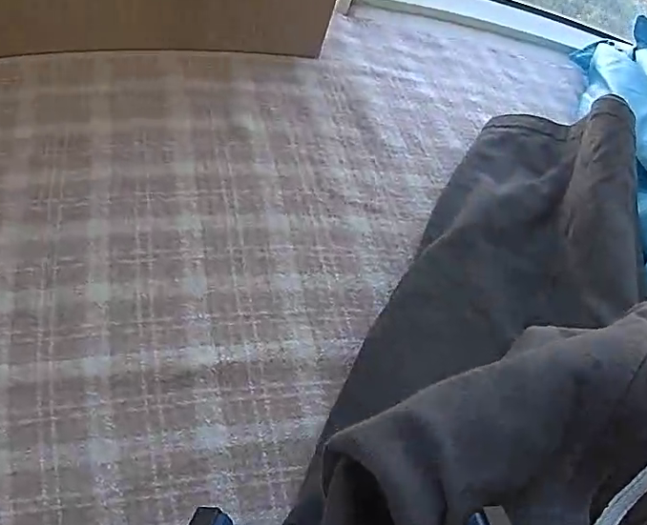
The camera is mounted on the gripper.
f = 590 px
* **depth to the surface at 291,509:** 8.8 inches.
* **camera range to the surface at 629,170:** 14.0 inches.
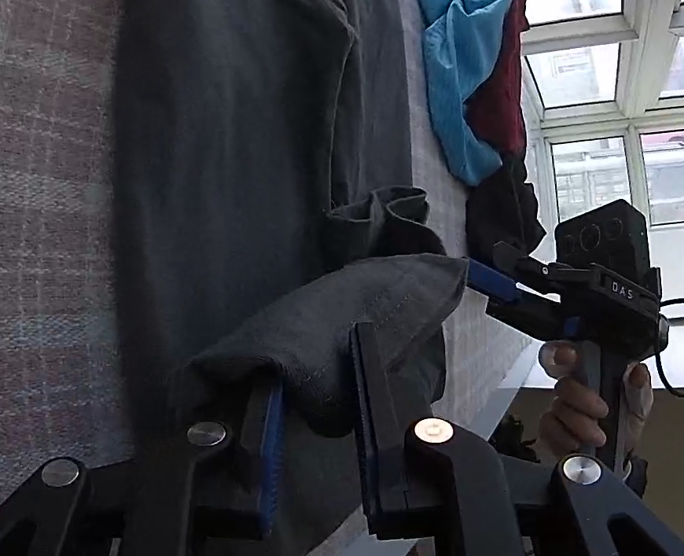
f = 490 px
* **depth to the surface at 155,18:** 4.9 inches.
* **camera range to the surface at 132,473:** 3.0 inches.
